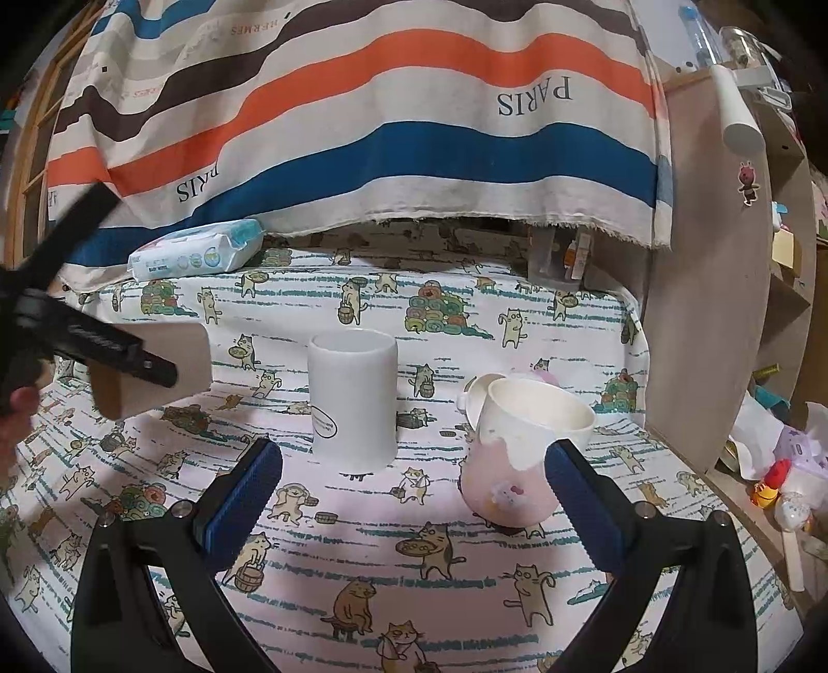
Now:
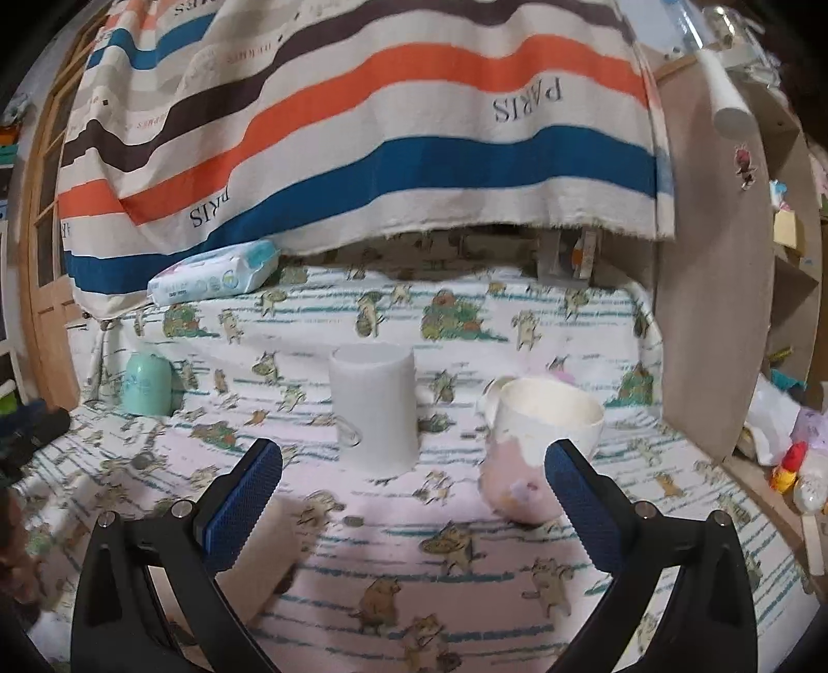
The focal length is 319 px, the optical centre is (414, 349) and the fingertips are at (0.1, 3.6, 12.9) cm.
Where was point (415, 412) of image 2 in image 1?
[395, 406]
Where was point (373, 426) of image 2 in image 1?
[351, 418]
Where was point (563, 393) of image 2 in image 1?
[554, 395]
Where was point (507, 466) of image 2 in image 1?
[491, 467]
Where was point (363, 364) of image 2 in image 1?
[345, 352]
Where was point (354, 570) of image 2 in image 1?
[327, 571]
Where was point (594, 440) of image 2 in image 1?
[584, 444]
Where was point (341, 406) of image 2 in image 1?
[319, 395]
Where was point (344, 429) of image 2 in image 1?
[321, 419]
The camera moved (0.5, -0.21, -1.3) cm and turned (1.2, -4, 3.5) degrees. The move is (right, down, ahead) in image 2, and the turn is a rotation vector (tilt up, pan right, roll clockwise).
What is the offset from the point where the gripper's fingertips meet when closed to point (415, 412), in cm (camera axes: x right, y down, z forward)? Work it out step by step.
In image 1: (395, 406)
Lens distortion: small
With the camera's turn undone = (395, 406) rotated by (-1.2, 4, -3.5) degrees = (421, 413)
Disparity in x = 421 - 415 = 6 px, too small to triangulate
Depth ≈ 28.3 cm
Right of the camera = (x - centre x) · depth / focal length = (415 - 414) · 28.3 / 319 = 0.1 cm
Down from the camera = (y - centre y) · depth / focal length = (412 - 349) · 28.3 / 319 = 5.6 cm
Offset = (right, down, depth) - fingertips = (0.1, 5.6, 28.3) - (0.1, 3.6, 12.9) = (0.0, 2.0, 15.4) cm
Between the fingers? no
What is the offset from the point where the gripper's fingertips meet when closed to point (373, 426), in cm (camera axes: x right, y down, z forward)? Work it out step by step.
In image 1: (351, 418)
Lens distortion: small
With the camera's turn undone = (351, 418) rotated by (-1.2, 4, -3.5) degrees = (378, 427)
Disparity in x = 378 - 373 = 5 px, too small to triangulate
Depth ≈ 25.9 cm
Right of the camera ≈ -3.4 cm
Down from the camera ≈ 6.5 cm
Offset = (right, down, depth) - fingertips = (-3.4, 6.5, 25.9) - (0.1, 3.6, 12.9) = (-3.5, 2.9, 13.0) cm
Between the fingers? no
